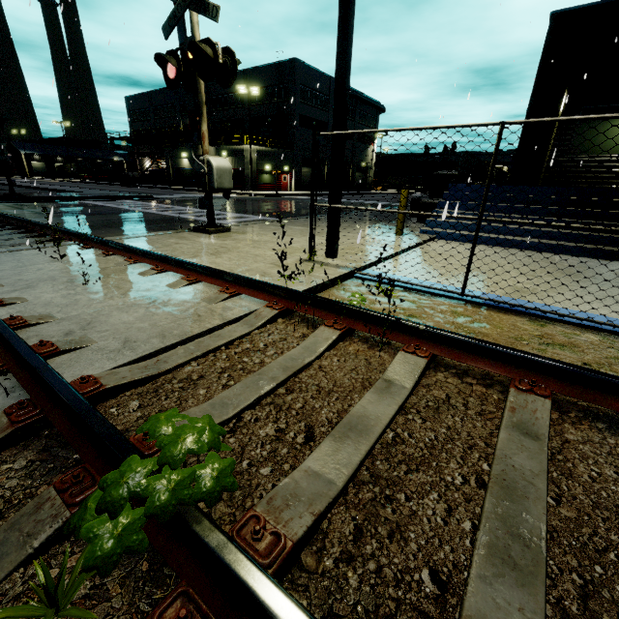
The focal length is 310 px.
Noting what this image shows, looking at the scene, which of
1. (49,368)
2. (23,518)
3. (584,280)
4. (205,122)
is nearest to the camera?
(23,518)

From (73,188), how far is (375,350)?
3630cm

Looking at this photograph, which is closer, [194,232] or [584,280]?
[584,280]

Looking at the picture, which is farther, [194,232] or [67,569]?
[194,232]

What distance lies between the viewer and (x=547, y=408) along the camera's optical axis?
6.29ft

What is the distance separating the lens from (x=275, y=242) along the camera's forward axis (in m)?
7.04

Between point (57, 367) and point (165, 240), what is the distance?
5.14 meters

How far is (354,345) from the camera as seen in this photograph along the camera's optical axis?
2756 millimetres

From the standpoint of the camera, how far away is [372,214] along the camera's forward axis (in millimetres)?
14453

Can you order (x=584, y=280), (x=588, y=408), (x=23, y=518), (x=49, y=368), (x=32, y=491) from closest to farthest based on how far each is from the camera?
(x=23, y=518) → (x=32, y=491) → (x=49, y=368) → (x=588, y=408) → (x=584, y=280)

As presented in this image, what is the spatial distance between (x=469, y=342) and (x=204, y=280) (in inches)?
125

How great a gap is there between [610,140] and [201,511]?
14.8 metres

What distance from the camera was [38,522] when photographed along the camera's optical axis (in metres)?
1.21

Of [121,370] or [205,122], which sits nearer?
[121,370]

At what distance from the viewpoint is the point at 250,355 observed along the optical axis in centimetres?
259

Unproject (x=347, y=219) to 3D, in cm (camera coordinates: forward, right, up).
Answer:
(1212, 150, 354)

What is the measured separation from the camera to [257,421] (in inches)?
74.8

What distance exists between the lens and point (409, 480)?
1537mm

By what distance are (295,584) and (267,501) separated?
0.95 ft

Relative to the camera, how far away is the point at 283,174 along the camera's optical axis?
4059cm

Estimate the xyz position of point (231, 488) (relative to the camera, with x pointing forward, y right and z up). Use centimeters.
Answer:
(106, -27, -61)

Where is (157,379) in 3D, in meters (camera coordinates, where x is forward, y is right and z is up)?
(2.23, -1.10, -0.51)

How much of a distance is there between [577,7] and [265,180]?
32.7 meters
